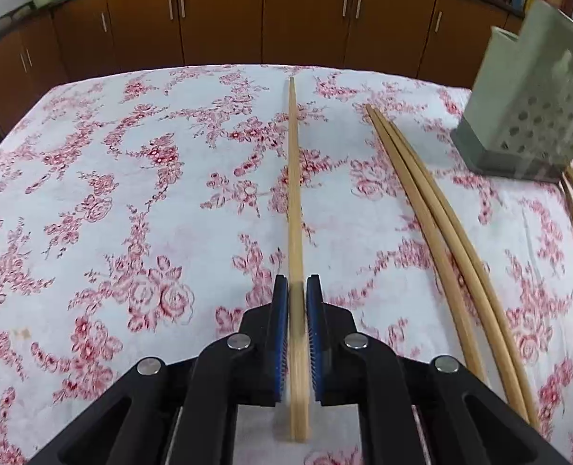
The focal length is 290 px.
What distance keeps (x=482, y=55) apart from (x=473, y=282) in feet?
5.09

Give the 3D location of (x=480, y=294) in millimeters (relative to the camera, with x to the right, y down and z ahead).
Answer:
(102, 35, 128)

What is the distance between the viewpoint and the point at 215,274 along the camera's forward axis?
0.14 metres

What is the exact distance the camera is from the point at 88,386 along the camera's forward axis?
3.84 inches

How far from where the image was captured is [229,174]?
0.582 feet

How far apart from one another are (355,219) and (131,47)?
1520mm

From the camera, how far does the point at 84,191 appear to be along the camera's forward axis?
16.6 centimetres

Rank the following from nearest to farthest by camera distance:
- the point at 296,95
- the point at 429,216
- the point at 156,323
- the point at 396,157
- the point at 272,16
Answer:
the point at 156,323, the point at 429,216, the point at 396,157, the point at 296,95, the point at 272,16

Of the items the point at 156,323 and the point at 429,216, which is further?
the point at 429,216

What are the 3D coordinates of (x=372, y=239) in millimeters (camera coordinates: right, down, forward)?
(46, 4, 153)

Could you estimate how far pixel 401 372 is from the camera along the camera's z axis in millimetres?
63

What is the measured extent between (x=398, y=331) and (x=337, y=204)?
7.9cm

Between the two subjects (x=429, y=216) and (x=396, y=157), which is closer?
(x=429, y=216)

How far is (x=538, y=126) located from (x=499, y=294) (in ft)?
0.44

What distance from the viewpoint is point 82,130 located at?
20.8 cm

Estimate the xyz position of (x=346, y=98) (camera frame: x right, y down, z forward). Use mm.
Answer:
(53, -118, 235)

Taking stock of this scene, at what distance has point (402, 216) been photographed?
0.536ft

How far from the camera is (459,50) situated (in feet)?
3.40

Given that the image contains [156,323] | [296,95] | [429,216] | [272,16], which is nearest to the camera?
[156,323]

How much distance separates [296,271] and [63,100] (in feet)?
1.13

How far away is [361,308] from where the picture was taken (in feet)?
0.43

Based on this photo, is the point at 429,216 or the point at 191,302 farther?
the point at 429,216

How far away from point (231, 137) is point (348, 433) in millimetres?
191
